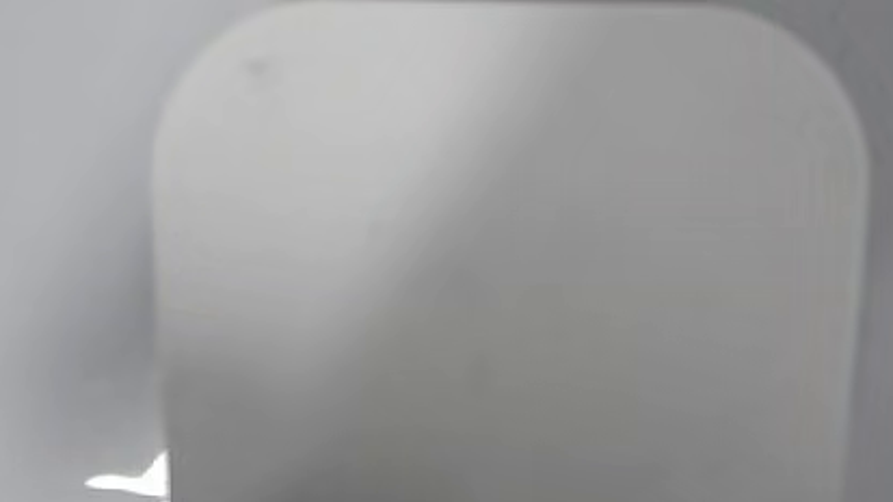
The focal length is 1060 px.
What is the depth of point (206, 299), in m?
0.094
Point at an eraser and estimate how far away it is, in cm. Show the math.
Pixel: (500, 455)
Edge pixels: (171, 464), (844, 464)
Size in pixels = 844 - 171 = 673 px
Physical size ≈ 6.1 cm
Distance from the camera = focal length · physical size / size in pixels = 1060 · 6.1 / 673 = 9.6 cm
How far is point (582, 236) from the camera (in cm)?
9.2
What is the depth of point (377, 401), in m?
0.095
